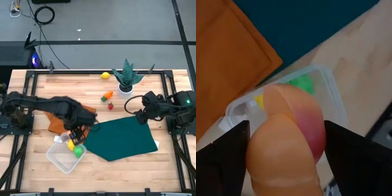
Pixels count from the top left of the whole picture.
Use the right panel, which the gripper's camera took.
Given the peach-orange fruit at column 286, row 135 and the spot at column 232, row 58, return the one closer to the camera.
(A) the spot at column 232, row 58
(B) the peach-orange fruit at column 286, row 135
(B) the peach-orange fruit at column 286, row 135
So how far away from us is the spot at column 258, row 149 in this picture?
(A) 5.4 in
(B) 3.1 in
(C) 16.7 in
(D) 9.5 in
(B) 3.1 in
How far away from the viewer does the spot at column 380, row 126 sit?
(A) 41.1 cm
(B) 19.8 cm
(A) 41.1 cm
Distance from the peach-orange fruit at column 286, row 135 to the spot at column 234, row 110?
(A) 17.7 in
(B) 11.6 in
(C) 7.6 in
(C) 7.6 in
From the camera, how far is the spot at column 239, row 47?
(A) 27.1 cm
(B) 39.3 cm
(A) 27.1 cm
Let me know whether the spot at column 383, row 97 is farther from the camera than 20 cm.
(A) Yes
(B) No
(A) Yes
